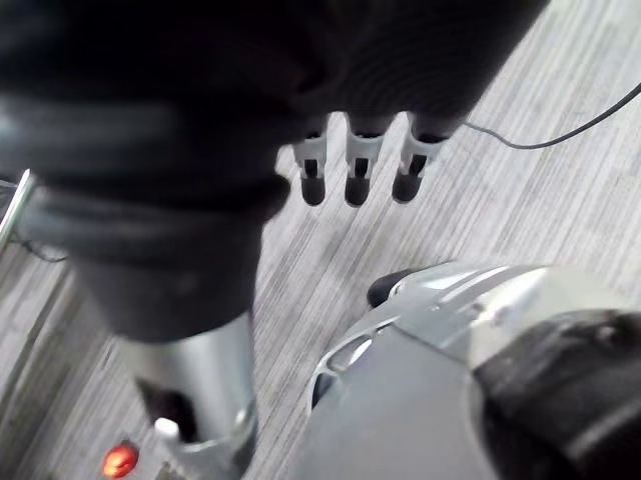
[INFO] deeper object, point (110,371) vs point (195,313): point (110,371)
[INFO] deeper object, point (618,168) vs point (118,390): point (118,390)
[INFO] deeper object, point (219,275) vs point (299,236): point (299,236)
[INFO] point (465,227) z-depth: 58.5 centimetres
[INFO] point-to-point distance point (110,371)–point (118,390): 4.7 centimetres
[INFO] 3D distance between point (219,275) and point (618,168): 75.8 centimetres
